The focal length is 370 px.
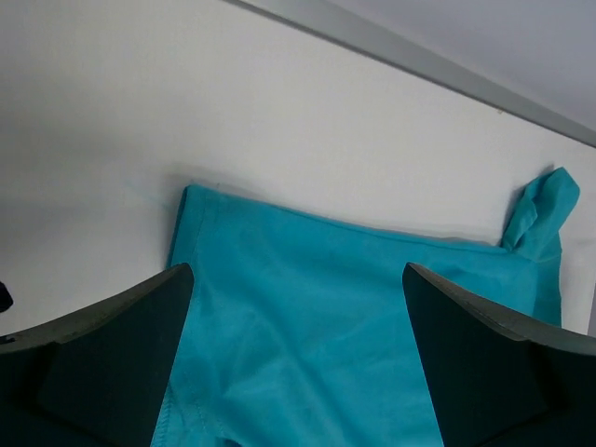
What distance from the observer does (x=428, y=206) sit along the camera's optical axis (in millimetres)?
321

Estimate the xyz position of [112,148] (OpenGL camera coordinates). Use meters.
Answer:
(-0.091, 0.039, -0.175)

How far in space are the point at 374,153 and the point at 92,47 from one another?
18.8 centimetres

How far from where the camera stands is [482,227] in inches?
14.92

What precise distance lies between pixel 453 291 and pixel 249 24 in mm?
183

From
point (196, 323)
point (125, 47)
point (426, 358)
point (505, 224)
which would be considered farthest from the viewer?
point (505, 224)

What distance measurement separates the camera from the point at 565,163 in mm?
484

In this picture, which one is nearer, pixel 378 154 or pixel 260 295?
pixel 260 295

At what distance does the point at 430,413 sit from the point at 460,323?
325 millimetres

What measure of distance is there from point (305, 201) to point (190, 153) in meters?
0.08

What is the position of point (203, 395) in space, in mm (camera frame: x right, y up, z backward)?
(-58, -100, -218)

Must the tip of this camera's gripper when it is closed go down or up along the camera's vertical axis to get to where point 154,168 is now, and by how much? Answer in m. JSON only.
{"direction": "up", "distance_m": 0.049}

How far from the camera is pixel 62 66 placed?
160mm

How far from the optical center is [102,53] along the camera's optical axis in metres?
0.17

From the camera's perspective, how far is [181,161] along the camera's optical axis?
19.5 cm

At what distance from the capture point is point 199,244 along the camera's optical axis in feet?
0.68

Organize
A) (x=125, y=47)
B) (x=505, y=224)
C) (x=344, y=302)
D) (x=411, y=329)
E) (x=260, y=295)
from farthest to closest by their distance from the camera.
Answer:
(x=505, y=224)
(x=411, y=329)
(x=344, y=302)
(x=260, y=295)
(x=125, y=47)

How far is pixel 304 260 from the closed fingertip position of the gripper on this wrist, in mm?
101

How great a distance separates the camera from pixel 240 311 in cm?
22.5

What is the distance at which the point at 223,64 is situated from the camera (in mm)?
201

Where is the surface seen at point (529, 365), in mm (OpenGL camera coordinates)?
(43, -26, -68)

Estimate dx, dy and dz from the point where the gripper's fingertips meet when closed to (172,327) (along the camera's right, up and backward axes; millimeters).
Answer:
(-44, -18, 20)

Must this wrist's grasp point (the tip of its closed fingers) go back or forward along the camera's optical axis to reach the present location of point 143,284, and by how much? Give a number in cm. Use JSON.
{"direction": "back", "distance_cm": 3.3}

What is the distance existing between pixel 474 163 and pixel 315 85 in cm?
20.1

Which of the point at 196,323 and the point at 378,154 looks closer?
the point at 196,323

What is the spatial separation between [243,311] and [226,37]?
0.16 m
